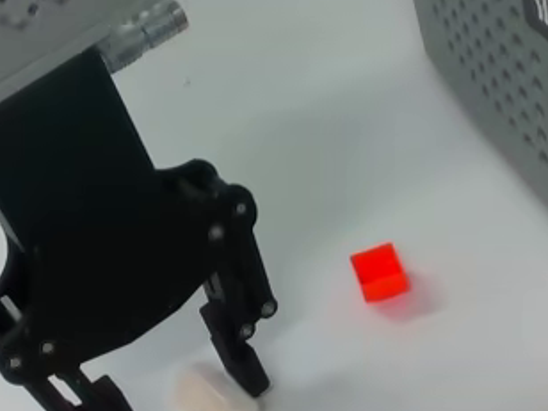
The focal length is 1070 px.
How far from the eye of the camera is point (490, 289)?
373 millimetres

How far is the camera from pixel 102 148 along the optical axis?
0.25 metres

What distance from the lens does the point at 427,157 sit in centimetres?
42.3

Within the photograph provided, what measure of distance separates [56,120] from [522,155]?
196 mm

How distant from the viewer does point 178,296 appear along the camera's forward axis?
0.927 feet

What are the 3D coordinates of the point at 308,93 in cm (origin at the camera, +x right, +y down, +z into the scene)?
(1.5, -4.9, 47.0)

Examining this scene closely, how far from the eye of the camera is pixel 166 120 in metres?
0.48

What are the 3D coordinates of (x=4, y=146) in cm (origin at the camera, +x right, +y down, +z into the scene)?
(-6.0, -1.3, 23.6)

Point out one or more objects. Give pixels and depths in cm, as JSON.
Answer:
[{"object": "small red cube", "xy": [379, 273], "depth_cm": 37.4}, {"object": "pale block", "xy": [217, 406], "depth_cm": 36.6}]

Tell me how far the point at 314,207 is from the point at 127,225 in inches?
6.53

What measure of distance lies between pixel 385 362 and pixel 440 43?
12.9cm

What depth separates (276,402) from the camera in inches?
14.29

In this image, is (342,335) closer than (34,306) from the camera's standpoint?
No

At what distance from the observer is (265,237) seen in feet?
1.37

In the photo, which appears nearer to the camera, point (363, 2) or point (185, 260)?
point (185, 260)

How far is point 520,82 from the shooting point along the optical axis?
34.8 centimetres

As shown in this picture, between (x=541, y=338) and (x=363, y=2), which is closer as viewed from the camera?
(x=541, y=338)
